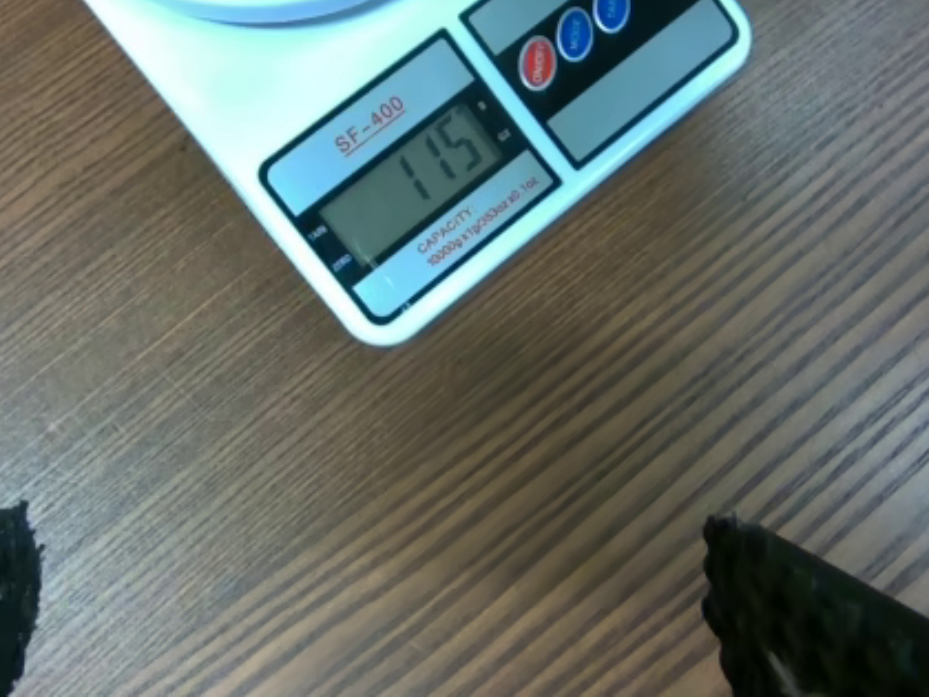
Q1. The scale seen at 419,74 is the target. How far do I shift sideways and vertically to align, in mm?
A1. 8 mm to the right / 41 mm up.

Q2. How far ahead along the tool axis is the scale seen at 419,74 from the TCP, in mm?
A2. 137 mm.

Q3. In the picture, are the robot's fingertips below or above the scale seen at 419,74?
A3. Below.

